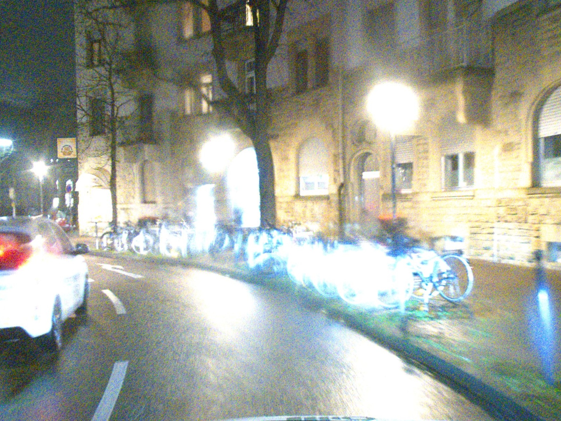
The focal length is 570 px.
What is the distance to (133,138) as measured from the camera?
28857 mm

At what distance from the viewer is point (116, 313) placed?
354 inches

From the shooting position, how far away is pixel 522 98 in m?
12.2

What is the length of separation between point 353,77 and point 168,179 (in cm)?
1234

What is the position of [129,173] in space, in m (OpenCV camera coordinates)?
(-7.73, -1.82, 29.36)

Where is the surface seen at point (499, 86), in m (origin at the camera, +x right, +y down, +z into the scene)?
(5.12, -2.78, 13.07)

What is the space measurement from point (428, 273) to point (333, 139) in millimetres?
10965

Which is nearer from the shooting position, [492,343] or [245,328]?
[492,343]

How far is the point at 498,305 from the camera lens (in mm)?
8133

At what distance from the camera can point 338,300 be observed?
9.05 metres

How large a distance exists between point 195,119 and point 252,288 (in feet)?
51.3

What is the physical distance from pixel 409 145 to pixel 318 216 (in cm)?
462

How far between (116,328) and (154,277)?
6.04 metres

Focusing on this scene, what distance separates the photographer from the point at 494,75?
13213 millimetres

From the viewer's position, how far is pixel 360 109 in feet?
58.9

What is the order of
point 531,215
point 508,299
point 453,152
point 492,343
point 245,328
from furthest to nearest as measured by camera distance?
point 453,152 > point 531,215 > point 508,299 > point 245,328 > point 492,343

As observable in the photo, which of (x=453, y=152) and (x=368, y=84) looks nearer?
(x=453, y=152)

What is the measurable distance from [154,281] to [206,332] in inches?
239

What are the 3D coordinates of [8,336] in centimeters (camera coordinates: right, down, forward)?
(-271, 119, 577)

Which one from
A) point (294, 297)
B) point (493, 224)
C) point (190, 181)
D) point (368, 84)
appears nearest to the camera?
point (294, 297)

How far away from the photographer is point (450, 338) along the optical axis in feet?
20.8

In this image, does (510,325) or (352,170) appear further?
(352,170)

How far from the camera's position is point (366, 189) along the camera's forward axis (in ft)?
60.4
